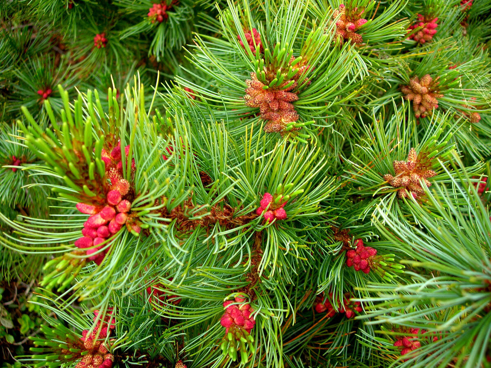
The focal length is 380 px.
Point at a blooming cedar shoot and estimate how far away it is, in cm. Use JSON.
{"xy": [361, 257], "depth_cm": 26.4}
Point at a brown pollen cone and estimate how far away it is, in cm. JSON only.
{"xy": [274, 99], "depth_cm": 25.7}
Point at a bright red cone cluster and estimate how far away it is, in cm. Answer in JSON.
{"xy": [108, 212], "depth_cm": 19.4}
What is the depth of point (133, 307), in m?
0.28
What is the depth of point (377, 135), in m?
0.27
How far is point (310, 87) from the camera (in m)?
0.26
